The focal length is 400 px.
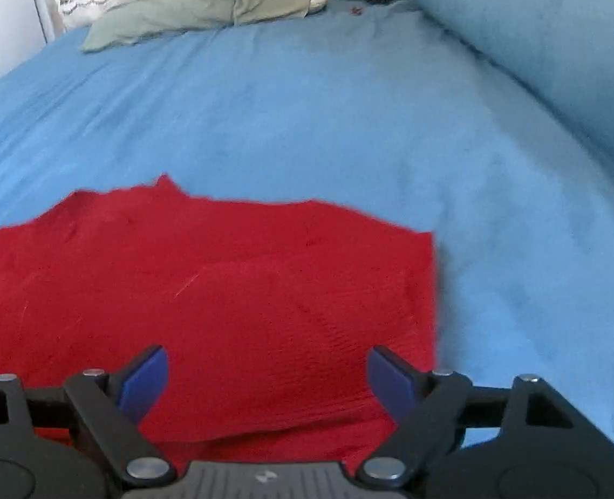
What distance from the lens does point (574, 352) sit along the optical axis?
168mm

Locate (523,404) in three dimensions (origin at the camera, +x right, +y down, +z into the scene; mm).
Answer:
(50, 34, 77)

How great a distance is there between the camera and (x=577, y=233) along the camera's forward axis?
228mm

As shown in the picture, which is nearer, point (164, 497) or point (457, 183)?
point (164, 497)

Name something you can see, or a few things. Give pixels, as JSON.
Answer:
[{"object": "garment", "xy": [162, 292]}, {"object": "rolled blue duvet", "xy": [583, 49]}]

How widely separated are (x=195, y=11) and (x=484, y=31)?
60.7 cm

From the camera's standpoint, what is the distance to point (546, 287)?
0.655 ft

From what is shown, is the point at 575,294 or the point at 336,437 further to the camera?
the point at 575,294

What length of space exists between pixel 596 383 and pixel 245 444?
169 millimetres

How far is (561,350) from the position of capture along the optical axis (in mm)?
170

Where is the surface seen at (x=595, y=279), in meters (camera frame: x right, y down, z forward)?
(0.177, 0.015, 0.199)

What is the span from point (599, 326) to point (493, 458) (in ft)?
0.580

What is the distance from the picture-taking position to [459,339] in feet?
0.614

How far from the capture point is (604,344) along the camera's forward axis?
0.169m

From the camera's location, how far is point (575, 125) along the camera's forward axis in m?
0.342

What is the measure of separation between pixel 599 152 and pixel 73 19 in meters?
1.536

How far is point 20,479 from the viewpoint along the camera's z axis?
0.141ft

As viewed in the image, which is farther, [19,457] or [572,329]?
[572,329]
